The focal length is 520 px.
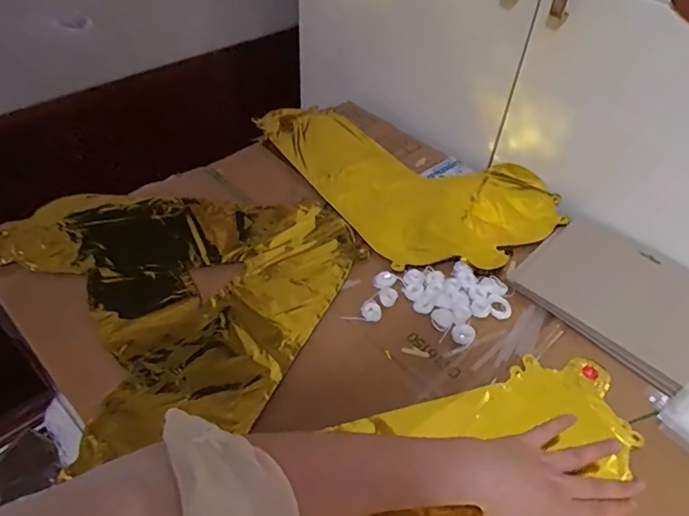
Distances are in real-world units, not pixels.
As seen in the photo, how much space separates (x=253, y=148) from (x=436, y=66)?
17.99 inches

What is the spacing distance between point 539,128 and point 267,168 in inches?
14.32

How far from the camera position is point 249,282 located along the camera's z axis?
56.1cm

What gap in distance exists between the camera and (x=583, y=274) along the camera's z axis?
1.995 feet

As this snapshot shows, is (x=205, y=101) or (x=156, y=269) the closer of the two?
(x=156, y=269)

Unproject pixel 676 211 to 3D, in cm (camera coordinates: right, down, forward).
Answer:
(38.2, -5.3, 59.4)

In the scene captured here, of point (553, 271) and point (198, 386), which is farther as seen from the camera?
point (553, 271)

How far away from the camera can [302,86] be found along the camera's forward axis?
1.038m

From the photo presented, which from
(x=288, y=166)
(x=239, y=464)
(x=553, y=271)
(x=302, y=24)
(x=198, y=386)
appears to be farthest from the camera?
(x=302, y=24)

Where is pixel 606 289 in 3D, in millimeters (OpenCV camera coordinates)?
(306, 37, 605)

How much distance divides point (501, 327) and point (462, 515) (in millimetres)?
193

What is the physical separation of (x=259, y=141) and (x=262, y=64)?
36.2cm

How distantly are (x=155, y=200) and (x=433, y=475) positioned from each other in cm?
47.4

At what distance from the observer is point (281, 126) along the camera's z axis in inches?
30.47

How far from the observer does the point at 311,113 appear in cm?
82.2

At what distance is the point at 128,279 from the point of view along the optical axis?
556 millimetres

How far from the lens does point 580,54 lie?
58.9 cm

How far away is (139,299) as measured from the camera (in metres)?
0.541

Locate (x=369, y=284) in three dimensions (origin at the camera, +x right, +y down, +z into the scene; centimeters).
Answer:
(2.8, 2.9, 56.7)

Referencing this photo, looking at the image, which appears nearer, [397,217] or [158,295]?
[158,295]

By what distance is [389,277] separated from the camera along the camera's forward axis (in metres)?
0.573

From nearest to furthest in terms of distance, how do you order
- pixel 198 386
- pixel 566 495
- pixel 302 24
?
pixel 566 495
pixel 198 386
pixel 302 24

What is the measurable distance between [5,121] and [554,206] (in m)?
0.880
